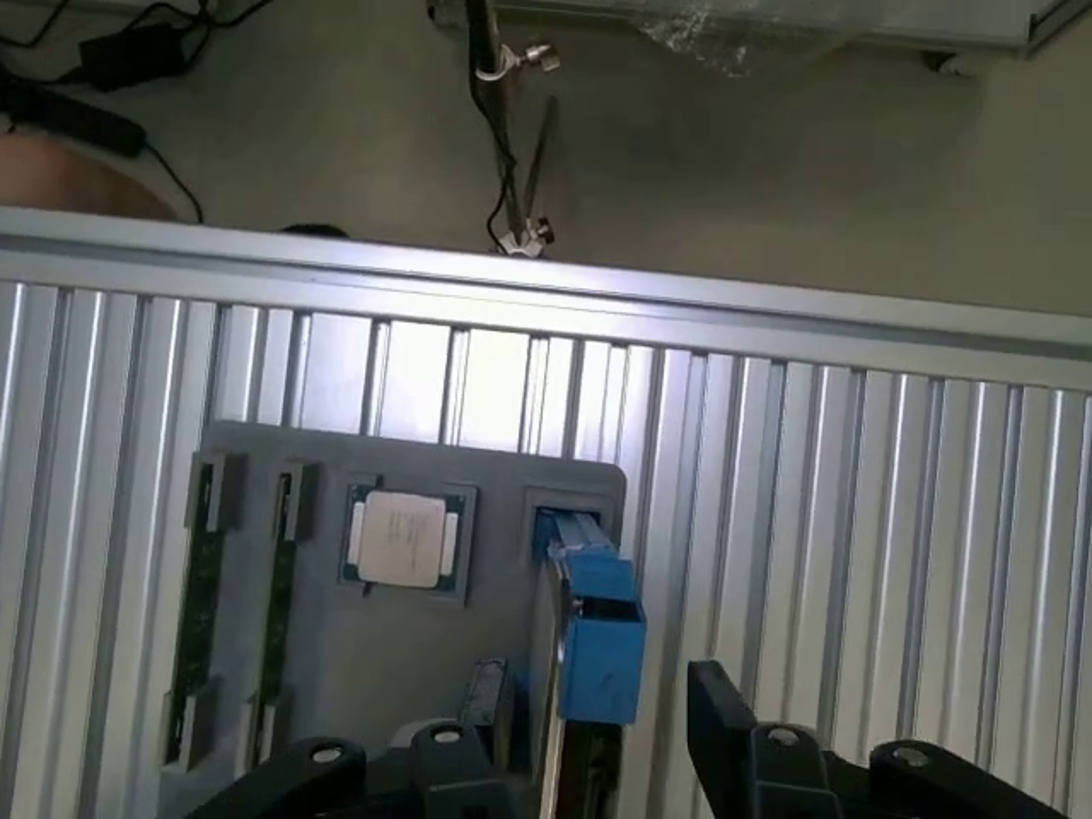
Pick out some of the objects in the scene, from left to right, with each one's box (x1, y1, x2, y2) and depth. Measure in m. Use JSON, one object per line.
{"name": "black power adapter", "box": [78, 22, 188, 92], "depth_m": 1.142}
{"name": "gray plastic board", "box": [160, 421, 624, 814], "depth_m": 0.318}
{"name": "metal stand pole", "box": [466, 0, 526, 235], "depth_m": 0.392}
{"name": "blue connector", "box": [543, 512, 647, 725], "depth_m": 0.168}

